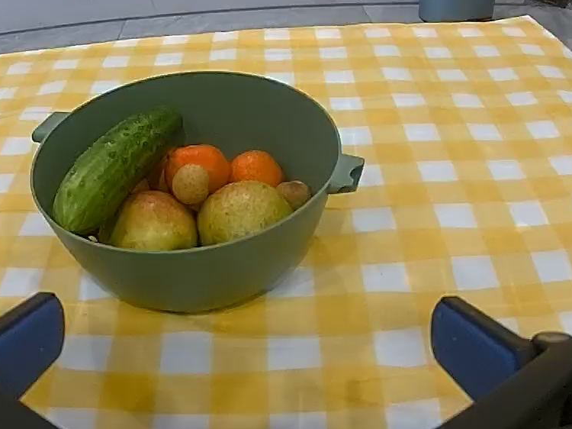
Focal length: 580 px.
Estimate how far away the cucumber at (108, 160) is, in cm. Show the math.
Physical size ~ 3.7 cm
Endpoints: (90, 145), (136, 183)
Size in the image = sqrt((136 - 90)**2 + (183 - 145)**2) = 60 px
Distance = focal length * physical size / size in the image = 580 * 3.7 / 60 = 35.8 cm
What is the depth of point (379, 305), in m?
0.349
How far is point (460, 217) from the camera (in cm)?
41.0
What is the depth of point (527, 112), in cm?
52.3
